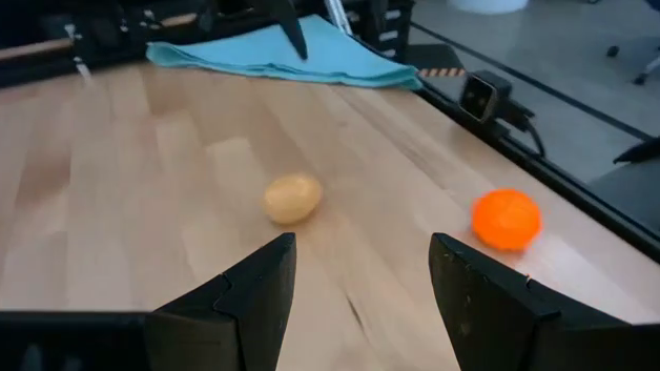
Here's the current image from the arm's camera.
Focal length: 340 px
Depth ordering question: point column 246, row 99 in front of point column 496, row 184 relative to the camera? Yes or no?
no
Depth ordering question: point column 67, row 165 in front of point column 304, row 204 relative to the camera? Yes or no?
no
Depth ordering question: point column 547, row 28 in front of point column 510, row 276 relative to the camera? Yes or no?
no
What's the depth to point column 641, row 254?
about 27.0 centimeters
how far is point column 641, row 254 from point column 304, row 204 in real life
about 27.8 centimeters
